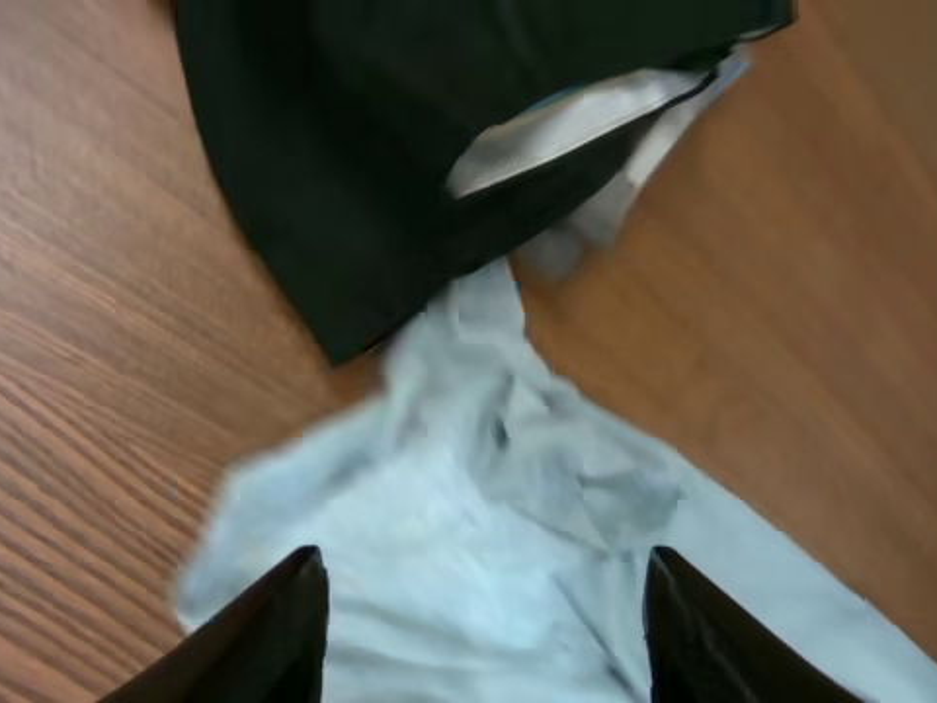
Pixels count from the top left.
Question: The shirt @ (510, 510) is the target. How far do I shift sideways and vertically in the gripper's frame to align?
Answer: right by 1.0 centimetres, down by 13.3 centimetres

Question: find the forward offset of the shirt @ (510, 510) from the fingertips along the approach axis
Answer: 17.4 centimetres

